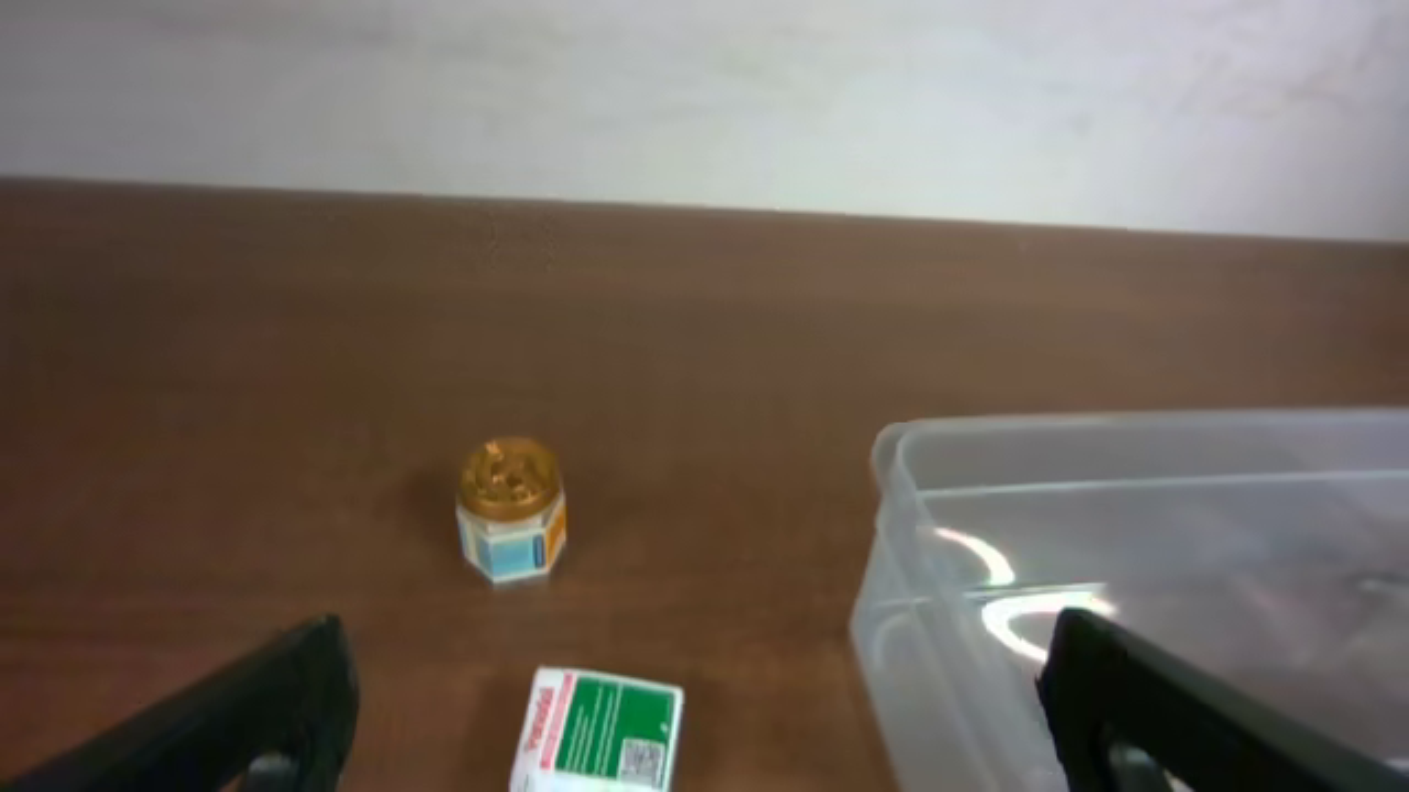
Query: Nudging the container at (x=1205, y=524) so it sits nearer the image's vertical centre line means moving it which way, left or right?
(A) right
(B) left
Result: B
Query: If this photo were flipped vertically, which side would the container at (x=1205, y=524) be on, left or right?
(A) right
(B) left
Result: A
